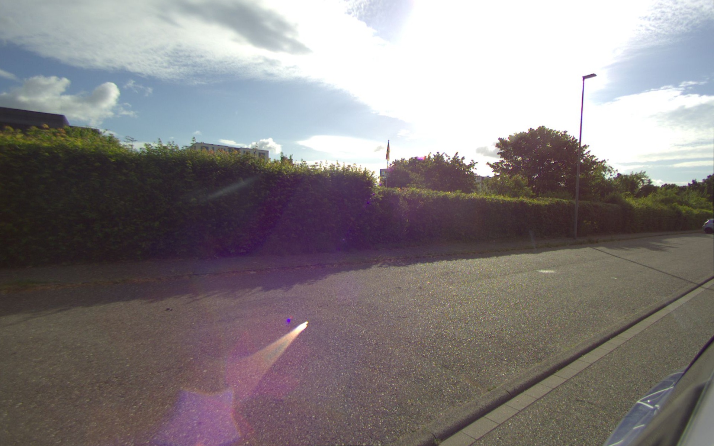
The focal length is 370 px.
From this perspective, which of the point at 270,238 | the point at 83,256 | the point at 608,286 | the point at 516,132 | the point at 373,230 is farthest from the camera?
the point at 516,132

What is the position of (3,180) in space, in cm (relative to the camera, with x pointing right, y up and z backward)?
(-579, 60, -613)

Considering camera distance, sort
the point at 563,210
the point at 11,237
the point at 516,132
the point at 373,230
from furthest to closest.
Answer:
1. the point at 516,132
2. the point at 563,210
3. the point at 373,230
4. the point at 11,237

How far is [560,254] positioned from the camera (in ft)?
41.3

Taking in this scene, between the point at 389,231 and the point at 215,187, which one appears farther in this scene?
the point at 389,231

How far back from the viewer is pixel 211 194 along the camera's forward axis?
8.06 metres

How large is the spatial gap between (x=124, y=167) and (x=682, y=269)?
47.4ft

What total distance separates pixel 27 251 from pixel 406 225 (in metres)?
10.5

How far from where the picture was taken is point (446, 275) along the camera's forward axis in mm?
7905

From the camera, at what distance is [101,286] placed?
5594 mm

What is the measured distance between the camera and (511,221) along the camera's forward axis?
16.9m

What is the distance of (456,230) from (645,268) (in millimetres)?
5795

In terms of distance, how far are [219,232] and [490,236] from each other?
11.4 meters

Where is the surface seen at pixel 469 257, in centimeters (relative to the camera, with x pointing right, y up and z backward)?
(341, -109, -1078)

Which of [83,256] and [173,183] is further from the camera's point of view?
[173,183]

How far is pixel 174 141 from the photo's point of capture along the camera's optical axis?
25.5 feet

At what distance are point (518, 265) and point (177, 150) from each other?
8811 mm

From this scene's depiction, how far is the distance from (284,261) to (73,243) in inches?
154

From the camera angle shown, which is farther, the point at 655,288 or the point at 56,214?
the point at 655,288

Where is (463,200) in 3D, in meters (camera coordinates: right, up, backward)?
(4.36, 0.67, -14.50)

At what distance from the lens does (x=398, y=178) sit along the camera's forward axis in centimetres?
4631

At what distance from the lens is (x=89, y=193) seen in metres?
6.90

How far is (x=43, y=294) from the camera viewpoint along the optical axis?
4.99 m
